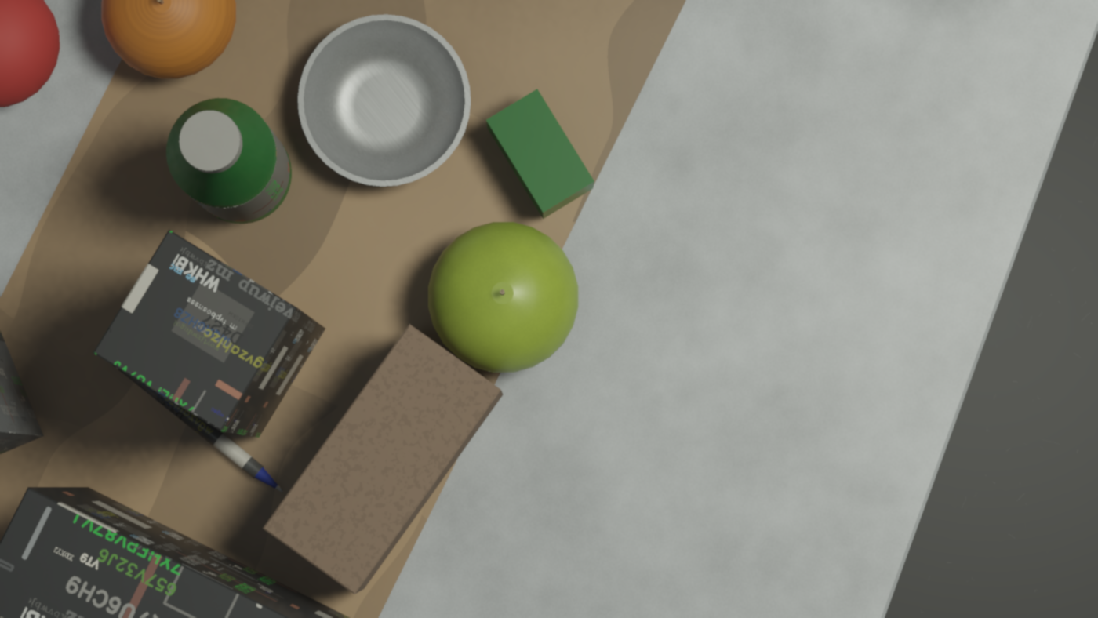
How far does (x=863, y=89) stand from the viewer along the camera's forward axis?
1712 mm

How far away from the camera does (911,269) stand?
1.707 m

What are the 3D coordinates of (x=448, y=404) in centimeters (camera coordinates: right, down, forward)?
(-5.2, 4.9, 161.1)

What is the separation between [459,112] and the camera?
1688 millimetres

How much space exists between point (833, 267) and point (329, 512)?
314 millimetres

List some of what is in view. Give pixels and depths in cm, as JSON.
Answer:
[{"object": "bottle", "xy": [229, 161], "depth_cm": 154.3}, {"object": "block", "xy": [539, 154], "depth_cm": 166.7}]

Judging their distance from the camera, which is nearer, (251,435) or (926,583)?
(251,435)

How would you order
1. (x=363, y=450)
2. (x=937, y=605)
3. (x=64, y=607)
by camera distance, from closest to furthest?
1. (x=64, y=607)
2. (x=363, y=450)
3. (x=937, y=605)

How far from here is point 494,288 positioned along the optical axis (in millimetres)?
1630

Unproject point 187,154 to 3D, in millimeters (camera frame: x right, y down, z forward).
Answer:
(-179, -77, 1543)

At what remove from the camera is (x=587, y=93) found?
67.35 inches

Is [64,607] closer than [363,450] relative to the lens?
Yes

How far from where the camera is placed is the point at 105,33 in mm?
1673

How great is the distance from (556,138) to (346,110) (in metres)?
0.122

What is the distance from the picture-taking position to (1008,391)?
2432 millimetres

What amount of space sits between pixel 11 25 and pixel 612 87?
327 millimetres

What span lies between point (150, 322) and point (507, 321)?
0.702 feet

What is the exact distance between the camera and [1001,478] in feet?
7.967
